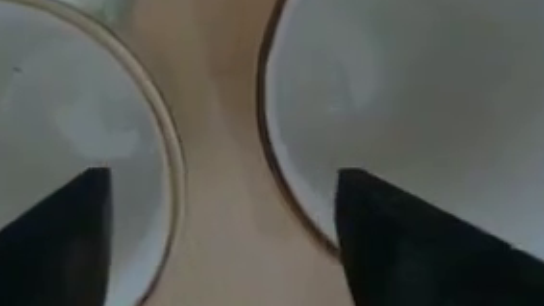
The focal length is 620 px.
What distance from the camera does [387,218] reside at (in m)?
0.090

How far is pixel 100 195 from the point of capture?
0.092 m

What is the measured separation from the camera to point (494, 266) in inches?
2.98

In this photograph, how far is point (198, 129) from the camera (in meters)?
0.251

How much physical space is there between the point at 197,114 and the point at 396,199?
6.40 inches

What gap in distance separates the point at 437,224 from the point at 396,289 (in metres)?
0.010

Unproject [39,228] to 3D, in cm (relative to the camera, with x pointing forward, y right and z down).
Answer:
(7.8, -3.0, 1.0)

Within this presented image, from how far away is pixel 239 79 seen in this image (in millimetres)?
249

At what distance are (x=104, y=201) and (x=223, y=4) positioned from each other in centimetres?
16.4

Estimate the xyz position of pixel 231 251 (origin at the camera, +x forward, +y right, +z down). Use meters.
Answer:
(0.261, -0.018, 0.040)

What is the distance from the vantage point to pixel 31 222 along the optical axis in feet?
0.262

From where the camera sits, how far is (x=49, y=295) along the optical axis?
6.7 centimetres

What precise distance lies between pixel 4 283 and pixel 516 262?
57 millimetres

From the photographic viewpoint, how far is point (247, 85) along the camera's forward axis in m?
0.250

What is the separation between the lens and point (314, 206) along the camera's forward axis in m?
0.141

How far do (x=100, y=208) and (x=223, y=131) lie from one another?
163 mm

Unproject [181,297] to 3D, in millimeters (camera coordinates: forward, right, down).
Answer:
(262, -38, 59)
